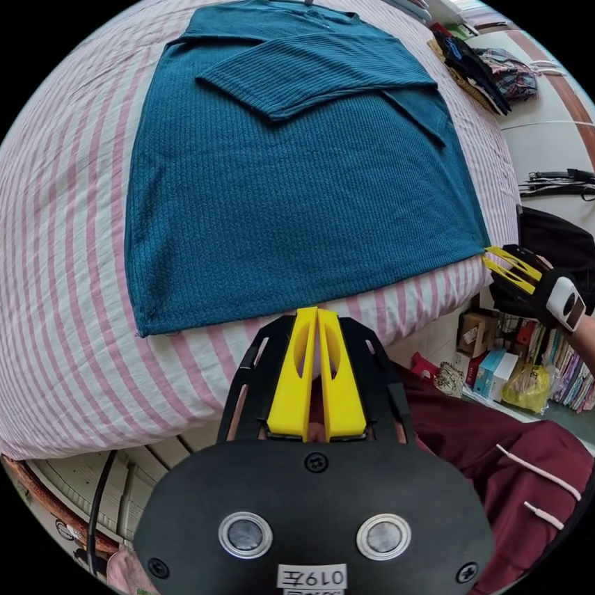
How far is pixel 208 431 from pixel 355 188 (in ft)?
3.652

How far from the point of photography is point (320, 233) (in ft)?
0.668

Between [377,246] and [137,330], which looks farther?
[377,246]

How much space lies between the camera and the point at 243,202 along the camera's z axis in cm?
17.9

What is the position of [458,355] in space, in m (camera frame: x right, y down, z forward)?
(1.645, 0.569, 1.517)

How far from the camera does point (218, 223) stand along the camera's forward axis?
0.573ft

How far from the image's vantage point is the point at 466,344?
1.415 m

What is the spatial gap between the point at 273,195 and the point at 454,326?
199.5 centimetres

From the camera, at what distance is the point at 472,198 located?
0.295 metres

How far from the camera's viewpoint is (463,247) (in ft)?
0.924

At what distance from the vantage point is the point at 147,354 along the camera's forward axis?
16.2cm

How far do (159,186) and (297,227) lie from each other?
0.148m

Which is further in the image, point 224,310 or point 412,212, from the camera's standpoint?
point 412,212

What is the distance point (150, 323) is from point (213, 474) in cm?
15.4

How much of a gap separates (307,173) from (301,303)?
0.471ft

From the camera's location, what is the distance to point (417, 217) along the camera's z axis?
0.243 m

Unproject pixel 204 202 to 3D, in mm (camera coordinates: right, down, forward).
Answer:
(-91, -93, 168)

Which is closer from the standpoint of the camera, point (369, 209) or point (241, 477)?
point (241, 477)

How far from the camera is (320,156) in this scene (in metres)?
0.195

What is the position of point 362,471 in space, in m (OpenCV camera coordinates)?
(0.018, 0.048, 0.039)

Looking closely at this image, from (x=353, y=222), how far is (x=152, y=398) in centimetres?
30.3

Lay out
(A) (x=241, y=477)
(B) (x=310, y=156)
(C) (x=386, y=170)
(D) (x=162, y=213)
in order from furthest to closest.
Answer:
(C) (x=386, y=170), (B) (x=310, y=156), (D) (x=162, y=213), (A) (x=241, y=477)

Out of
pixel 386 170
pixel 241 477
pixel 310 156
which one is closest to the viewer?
pixel 241 477
